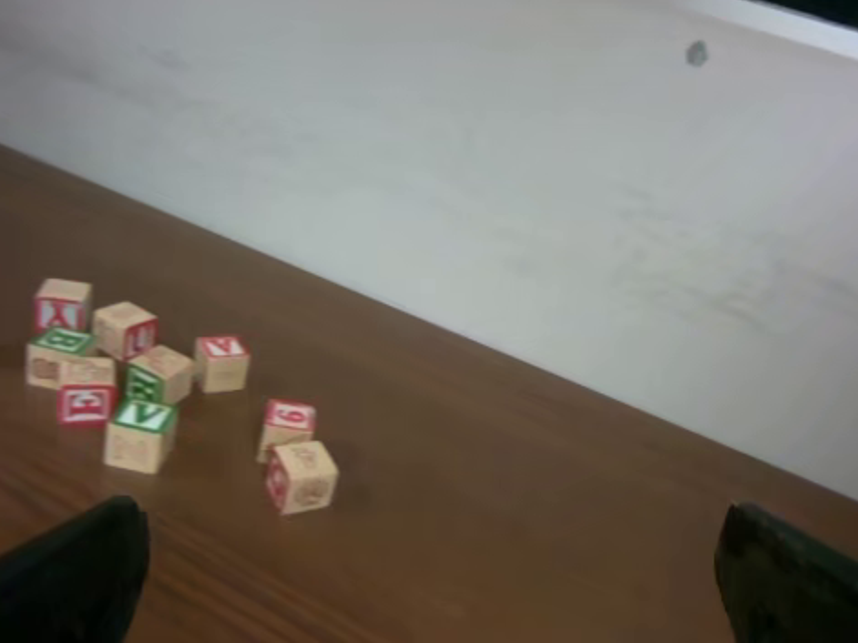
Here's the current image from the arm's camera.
Prompt: The pale block @ column 303, row 470 — left of the gripper or not?
Response: yes

Prompt: What is the remaining forward travel for the fingers to reach the pale block @ column 303, row 470, in inches? Round it. Leave out the unit.
Response: 8

